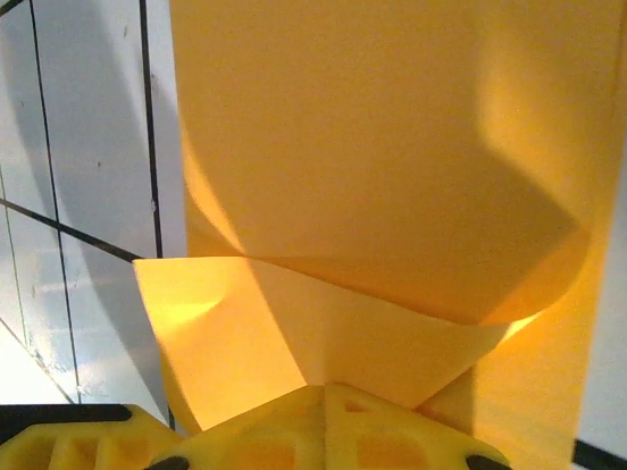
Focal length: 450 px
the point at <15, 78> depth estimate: 22.2 centimeters.
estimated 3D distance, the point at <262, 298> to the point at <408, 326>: 3.8 centimeters.
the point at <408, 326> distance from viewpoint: 7.6 centimeters.
